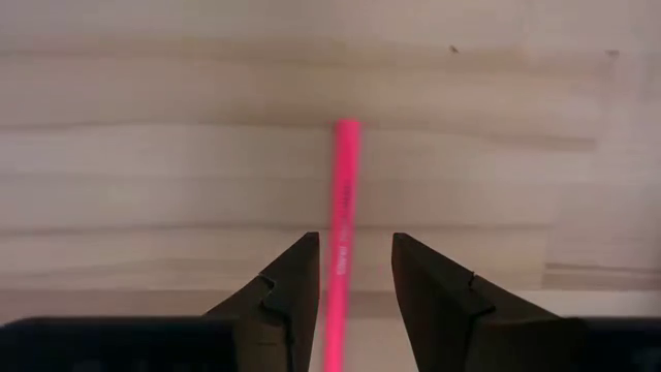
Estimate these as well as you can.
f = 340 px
distance from camera to pixel (90, 37), in centimetres? 10.8 cm.
what depth is pixel (474, 158) at
Report lengths in centimetres. 12.2 cm.
Please report the distance between the lens and pixel (575, 114). Report lengths in centimetres. 12.0 cm.
Estimate the camera's range to pixel (614, 280). Report lengths in centimetres. 13.5 cm.
quick q: pixel (568, 97) under 6 cm from the cam? Answer yes or no. No.
Estimate the distance that separates pixel (90, 37) and pixel (614, 280). Report lengths in centimetres. 21.4 cm.
camera to pixel (49, 214) distance pls
Report lengths in centimetres. 12.1 cm.
what depth is pixel (426, 27) at
Report lengths in centimetres. 11.1 cm.
